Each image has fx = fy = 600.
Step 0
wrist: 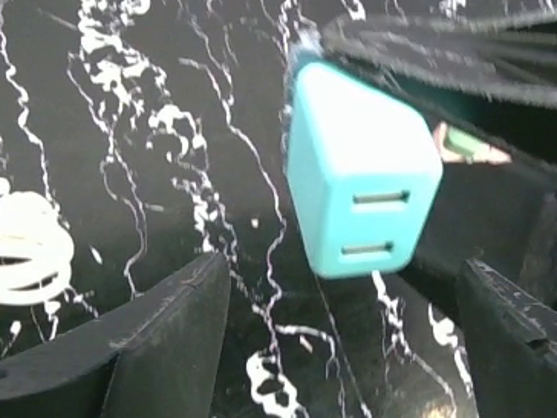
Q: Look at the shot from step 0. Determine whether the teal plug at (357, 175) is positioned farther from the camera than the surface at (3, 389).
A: yes
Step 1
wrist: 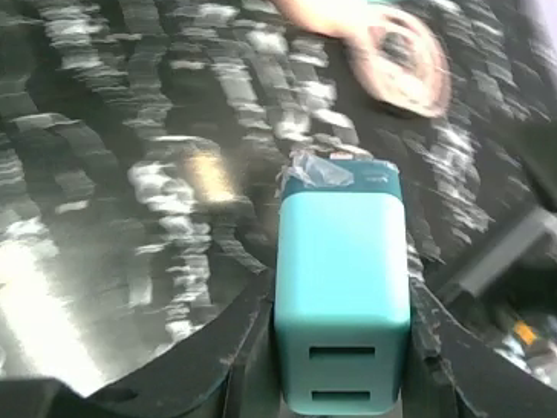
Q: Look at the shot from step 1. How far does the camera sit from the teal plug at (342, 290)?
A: roughly 11.3 centimetres
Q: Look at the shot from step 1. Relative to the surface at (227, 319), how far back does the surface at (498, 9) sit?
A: roughly 57.7 centimetres
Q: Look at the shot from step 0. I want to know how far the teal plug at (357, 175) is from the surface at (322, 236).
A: roughly 1.9 centimetres
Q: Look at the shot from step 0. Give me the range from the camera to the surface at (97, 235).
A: roughly 38.8 centimetres
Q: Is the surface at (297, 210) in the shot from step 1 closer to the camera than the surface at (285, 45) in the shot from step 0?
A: yes
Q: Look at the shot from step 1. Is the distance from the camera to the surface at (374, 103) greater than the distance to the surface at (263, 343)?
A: yes
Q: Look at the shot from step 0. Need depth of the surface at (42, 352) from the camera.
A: roughly 9.2 centimetres
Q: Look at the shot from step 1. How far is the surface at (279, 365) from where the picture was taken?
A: roughly 12.4 centimetres
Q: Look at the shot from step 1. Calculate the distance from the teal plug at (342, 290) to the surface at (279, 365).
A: roughly 2.3 centimetres
